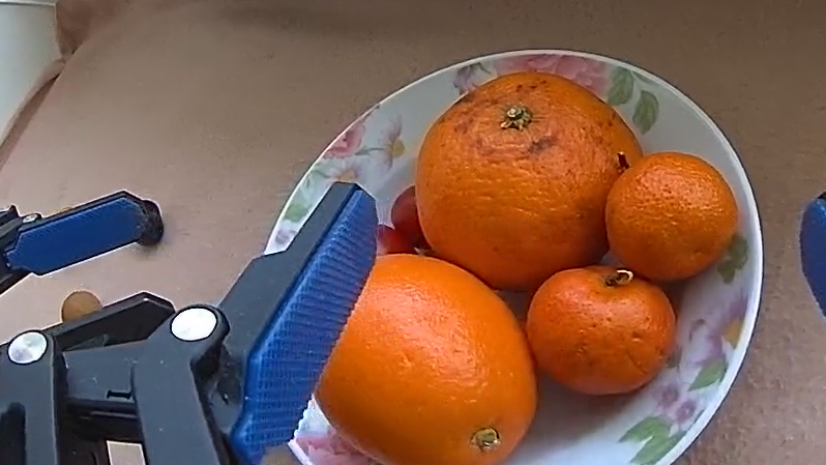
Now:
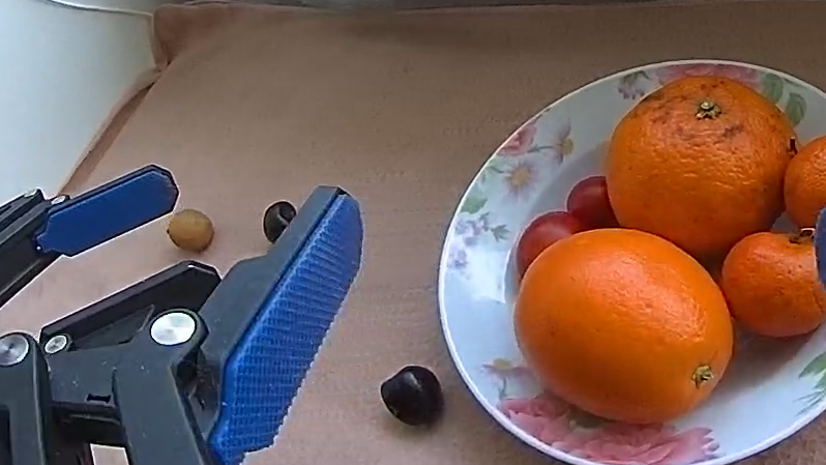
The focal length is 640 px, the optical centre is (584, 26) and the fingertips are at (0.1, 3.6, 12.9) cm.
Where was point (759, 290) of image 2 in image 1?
[559, 343]
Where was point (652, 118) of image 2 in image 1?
[455, 126]
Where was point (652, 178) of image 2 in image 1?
[447, 199]
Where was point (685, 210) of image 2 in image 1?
[484, 239]
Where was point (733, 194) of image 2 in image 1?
[538, 222]
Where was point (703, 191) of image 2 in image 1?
[501, 217]
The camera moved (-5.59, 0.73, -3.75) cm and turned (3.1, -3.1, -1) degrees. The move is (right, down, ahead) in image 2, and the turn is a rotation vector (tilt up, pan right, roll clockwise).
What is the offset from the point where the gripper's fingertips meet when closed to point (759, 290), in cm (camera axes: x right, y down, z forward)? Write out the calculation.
Match in image 1: (559, 343)
Lens distortion: too large to triangulate
Estimated depth ~ 18.8 cm
Right of the camera ~ 5.6 cm
Down from the camera ~ 8.5 cm
Offset = (right, down, depth) - fingertips = (5.6, 8.5, 18.8) - (0.1, 3.6, 12.9) = (5.5, 4.9, 5.9) cm
Between the fingers? no
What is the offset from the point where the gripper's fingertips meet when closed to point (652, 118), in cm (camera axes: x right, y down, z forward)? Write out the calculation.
Match in image 1: (455, 126)
Lens distortion: small
With the camera's turn undone = (455, 126) rotated by (-3.1, 3.1, 1) degrees = (488, 159)
Shift in x = 488 - 652 = -164 px
Pixels from centre = 488 - 584 = -96 px
Depth = (focal length * move right - pixels from centre * move ahead) / shift = (640 * (-5.59) - (-96) * (-3.75)) / (-164) = (-3577.6 - 360) / (-164) = -3937.6 / (-164) = 24.0 cm
Right of the camera = (x - centre x) * depth / focal length = (652 - 584) * 24.0 / 640 = 2.5 cm
Down from the camera = (y - centre y) * depth / focal length = (118 - 26) * 24.0 / 640 = 3.5 cm
Offset = (right, down, depth) - fingertips = (2.5, 3.5, 24.0) - (0.1, 3.6, 12.9) = (2.4, -0.1, 11.1) cm
Between the fingers? no
